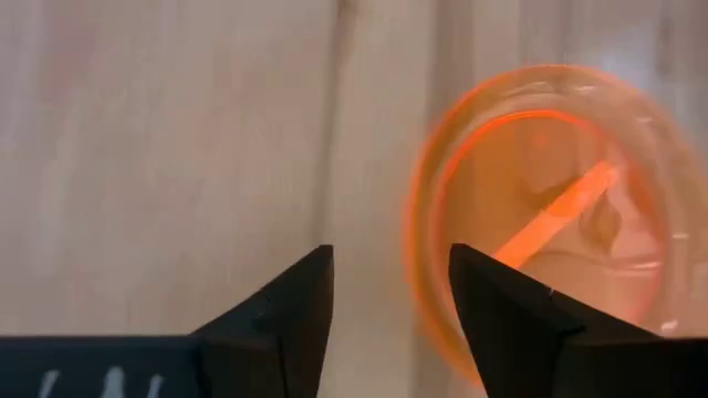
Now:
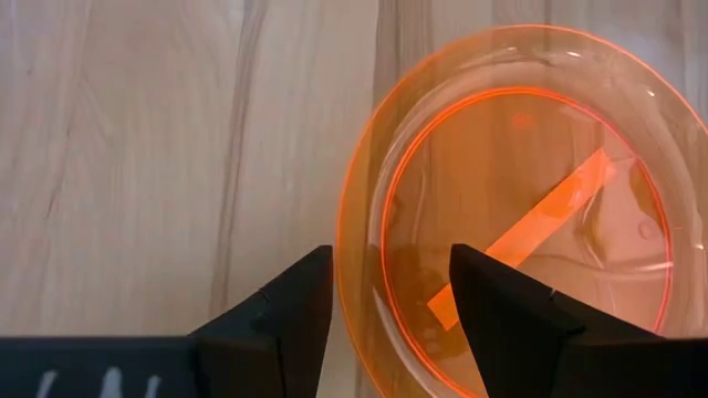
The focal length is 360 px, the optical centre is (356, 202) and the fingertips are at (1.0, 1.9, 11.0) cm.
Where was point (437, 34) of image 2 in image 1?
[475, 75]
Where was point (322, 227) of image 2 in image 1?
[389, 222]
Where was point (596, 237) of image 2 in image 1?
[599, 236]
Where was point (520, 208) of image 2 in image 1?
[537, 209]
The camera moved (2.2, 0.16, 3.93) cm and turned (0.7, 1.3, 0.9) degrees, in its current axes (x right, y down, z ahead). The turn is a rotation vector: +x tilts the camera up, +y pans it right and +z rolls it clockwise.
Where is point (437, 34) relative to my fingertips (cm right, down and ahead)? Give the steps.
In image 1: (475, 75)
Lens distortion: small
Corrected for the turn = (475, 75) rotated by (-0.7, -1.3, -0.9) degrees = (464, 79)
Parallax in y = 79 - 34 = 45 px
Pixels from centre = 79 - 202 = -123 px
Depth = (focal length * move down - pixels from centre * move ahead) / parallax = (360 * 0.16 - (-123) * 3.93) / 45 = (57.6 - (-483.39)) / 45 = 540.99 / 45 = 12.0 cm
Right of the camera = (x - centre x) * depth / focal length = (437 - 356) * 12.0 / 360 = 2.7 cm
Down from the camera = (y - centre y) * depth / focal length = (34 - 202) * 12.0 / 360 = -5.6 cm
Offset = (right, down, depth) - fingertips = (2.7, -5.6, 12.0) - (1.0, 1.9, 11.0) = (1.7, -7.5, 1.0) cm
Between the fingers? no
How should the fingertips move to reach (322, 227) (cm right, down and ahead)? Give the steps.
In image 1: (389, 222)
Lens distortion: small
Corrected for the turn = (389, 222) rotated by (-0.7, -1.3, -0.9) degrees = (381, 226)
Parallax in x = 381 - 322 = 59 px
Pixels from centre = 381 - 356 = 25 px
Depth = (focal length * move right - pixels from centre * move ahead) / parallax = (360 * 2.2 - 25 * 3.93) / 59 = (792 - 98.25) / 59 = 693.75 / 59 = 11.8 cm
Right of the camera = (x - centre x) * depth / focal length = (322 - 356) * 11.8 / 360 = -1.1 cm
Down from the camera = (y - centre y) * depth / focal length = (227 - 202) * 11.8 / 360 = 0.8 cm
Offset = (right, down, depth) - fingertips = (-1.1, 0.8, 11.8) - (1.0, 1.9, 11.0) = (-2.1, -1.1, 0.8) cm
Between the fingers? maybe
